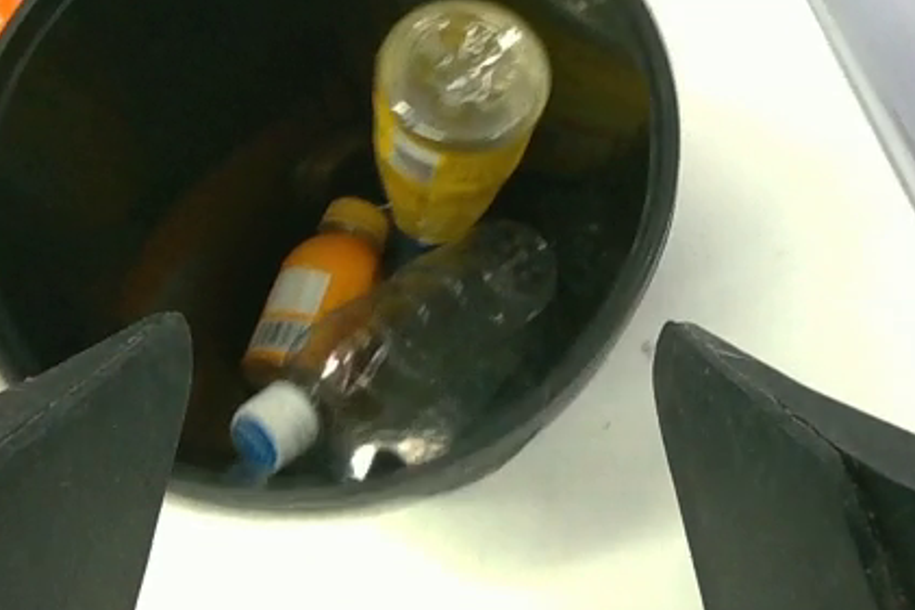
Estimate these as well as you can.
Q1. With image x growing to the right, if the target is the yellow bottle at (453, 133) and the gripper is at the small orange bottle at (307, 291), is the error (target x minus gripper x) negative or positive?
A1. positive

Q2. Shove the yellow bottle at (453, 133) away from the small orange bottle at (307, 291): does it go right or left in this picture?
A2. right

